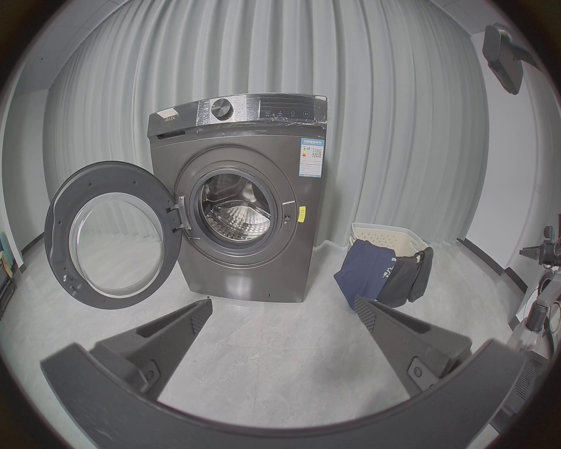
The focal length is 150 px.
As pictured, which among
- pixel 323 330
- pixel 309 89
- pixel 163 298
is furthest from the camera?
pixel 309 89

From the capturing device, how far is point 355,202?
39.18 inches

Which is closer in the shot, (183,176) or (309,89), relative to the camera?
(183,176)

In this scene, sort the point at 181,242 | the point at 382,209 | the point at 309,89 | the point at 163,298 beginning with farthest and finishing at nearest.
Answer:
the point at 382,209 > the point at 309,89 > the point at 163,298 > the point at 181,242

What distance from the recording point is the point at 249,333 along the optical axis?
1.814 feet

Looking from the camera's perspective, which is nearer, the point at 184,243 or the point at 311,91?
the point at 184,243

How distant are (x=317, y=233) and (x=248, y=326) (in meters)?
0.760

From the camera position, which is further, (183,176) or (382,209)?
(382,209)

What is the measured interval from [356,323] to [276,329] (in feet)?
1.208

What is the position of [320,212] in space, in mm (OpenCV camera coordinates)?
(280, -82, 1029)

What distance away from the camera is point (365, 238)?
2.533ft

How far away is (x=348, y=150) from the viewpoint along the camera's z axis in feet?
2.968

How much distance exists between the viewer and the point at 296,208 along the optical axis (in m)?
0.483

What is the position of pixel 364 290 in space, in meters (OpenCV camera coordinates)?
(0.348, 0.275, 0.551)

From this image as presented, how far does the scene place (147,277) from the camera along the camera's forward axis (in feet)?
1.237

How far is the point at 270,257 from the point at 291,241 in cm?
10.2

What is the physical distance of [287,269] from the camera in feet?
1.929

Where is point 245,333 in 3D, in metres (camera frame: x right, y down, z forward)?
(-0.146, 0.461, 0.552)

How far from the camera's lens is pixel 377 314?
71 mm

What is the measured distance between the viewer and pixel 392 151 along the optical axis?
2.934ft

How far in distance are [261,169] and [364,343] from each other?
0.788 meters

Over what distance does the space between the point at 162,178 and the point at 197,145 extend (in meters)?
0.190

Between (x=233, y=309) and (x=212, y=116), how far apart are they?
30.55 inches
